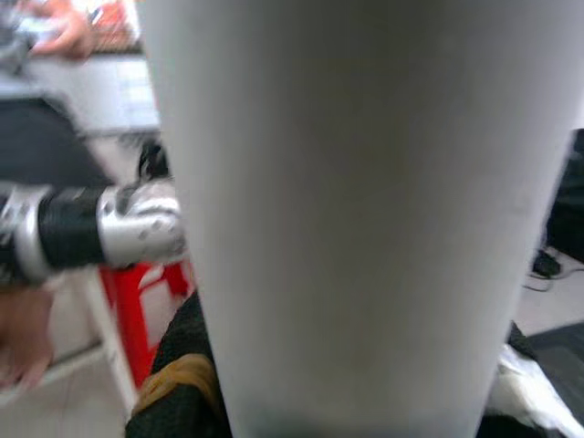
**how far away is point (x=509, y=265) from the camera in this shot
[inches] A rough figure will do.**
Close to 2 inches.

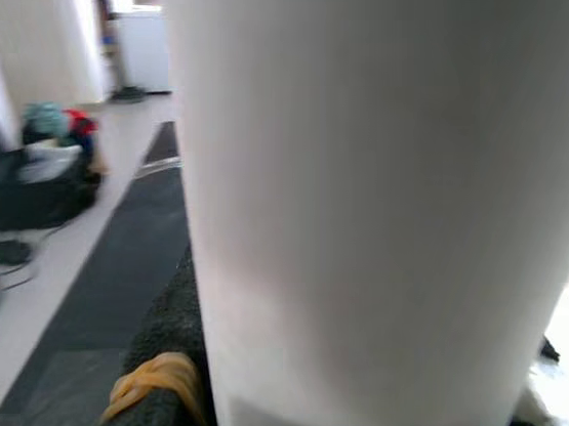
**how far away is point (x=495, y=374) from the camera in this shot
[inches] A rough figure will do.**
Close to 2 inches.

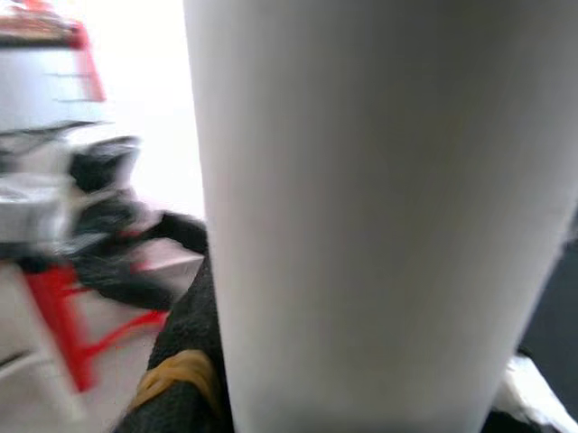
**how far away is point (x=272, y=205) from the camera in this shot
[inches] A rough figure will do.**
Close to 2 inches.

